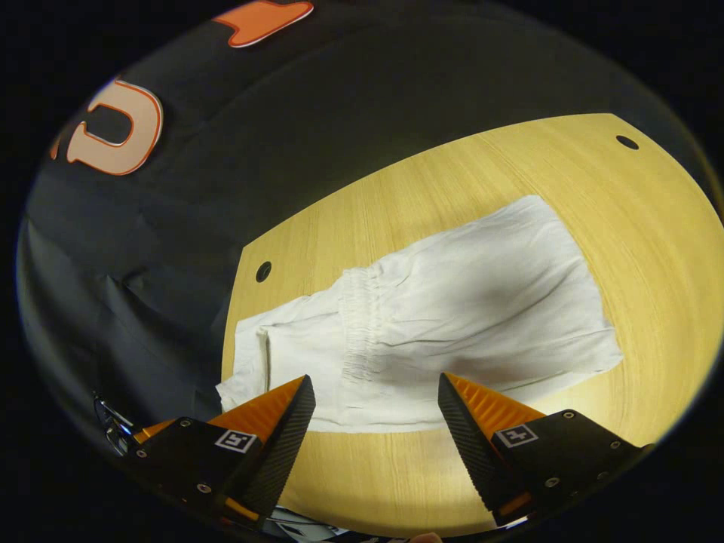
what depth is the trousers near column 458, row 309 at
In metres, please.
Its depth is about 0.233 m.
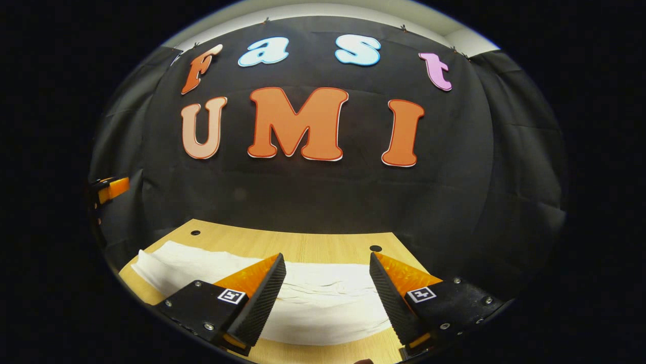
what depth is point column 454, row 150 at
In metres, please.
Its depth is about 0.631 m.
